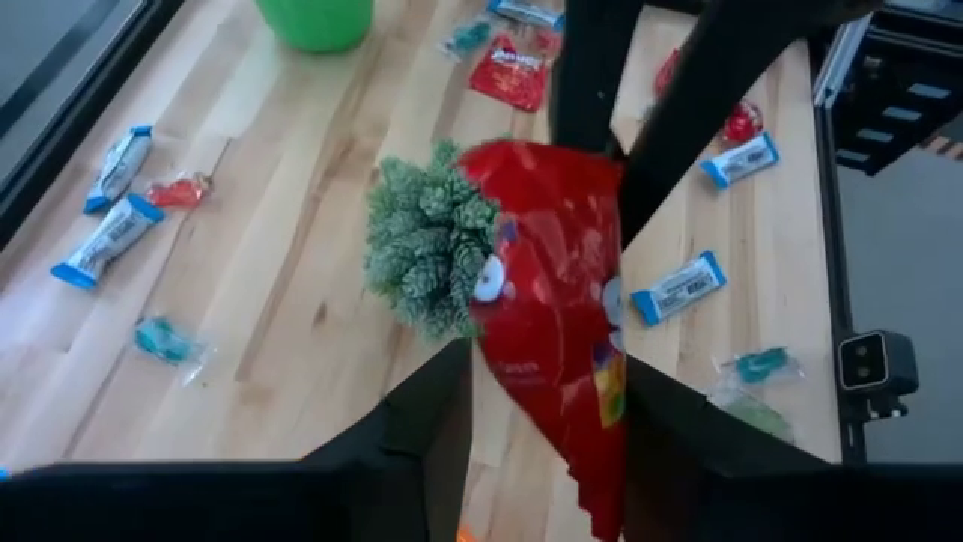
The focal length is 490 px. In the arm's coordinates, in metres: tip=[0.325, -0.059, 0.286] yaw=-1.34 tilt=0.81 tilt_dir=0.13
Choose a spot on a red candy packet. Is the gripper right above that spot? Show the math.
Red candy packet: at (546, 306)
Going straight down, the gripper lands at: (530, 360)
Gap right in the picture ≈ -0.006 m (measured in the arm's xy plane; from this camera angle, the point appears right of the landing spot)
Gap up in the picture ≈ -0.005 m (measured in the arm's xy plane; from this camera angle, the point appears above the landing spot)
Picture right, in the arm's axes = (cos(yaw), sin(yaw)) = (cos(-1.34), sin(-1.34)) = (0.229, -0.973)
Picture up, in the arm's axes = (-sin(yaw), cos(yaw)) = (0.973, 0.229)
Move = gap right × picture right + gap up × picture up = -0.006 × (0.229, -0.973) + (-0.005) × (0.973, 0.229) = (-0.006, 0.005) m
New position = tip + move = (0.325, -0.059) + (-0.006, 0.005) = (0.319, -0.054) m
Distance to move = √((-0.006)² + 0.005²) = 0.008 m
Lined up (within 0.02 m)? 0.008 < 0.02, so yes
